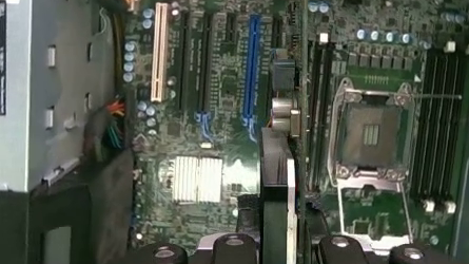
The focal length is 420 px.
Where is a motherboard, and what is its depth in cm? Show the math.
Position in the image: (377, 38)
Opposite edges: (129, 99), (466, 99)
Size in pixels = 466 − 129 = 337 px
True size ≈ 30.9 cm
Depth = focal length × true size / size in pixels = 420 × 30.9 / 337 = 38.5 cm
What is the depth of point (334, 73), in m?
0.379
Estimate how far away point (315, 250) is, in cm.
10.8
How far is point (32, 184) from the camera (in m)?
0.240
